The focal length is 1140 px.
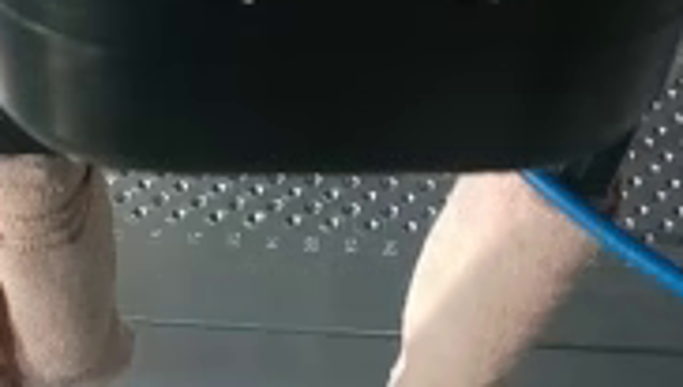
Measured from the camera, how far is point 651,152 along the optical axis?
2.158ft

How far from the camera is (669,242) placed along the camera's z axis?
612 mm

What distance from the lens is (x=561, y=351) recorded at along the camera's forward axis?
21.95 inches

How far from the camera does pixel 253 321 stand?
54.9cm

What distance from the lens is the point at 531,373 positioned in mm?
547

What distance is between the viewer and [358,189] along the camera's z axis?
24.31 inches

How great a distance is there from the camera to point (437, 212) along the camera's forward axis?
611 mm
